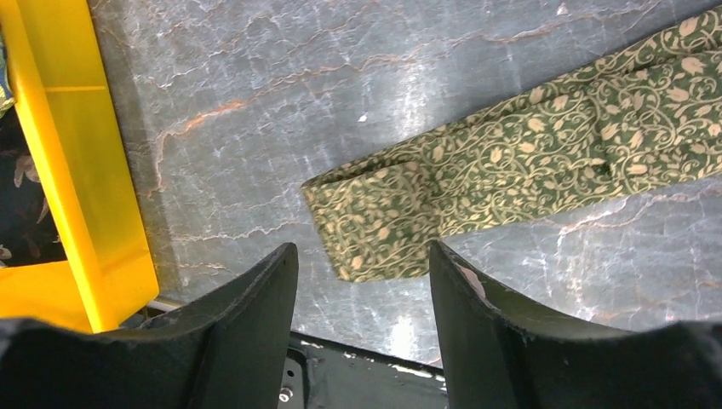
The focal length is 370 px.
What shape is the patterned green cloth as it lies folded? It is a long, narrow strip with one end folded over.
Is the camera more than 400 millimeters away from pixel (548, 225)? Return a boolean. false
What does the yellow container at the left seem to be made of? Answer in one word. Plastic
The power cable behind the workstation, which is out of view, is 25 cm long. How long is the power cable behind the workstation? 25 cm
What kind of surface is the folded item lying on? It is lying on a smooth grey surface with a marble-like veined pattern.
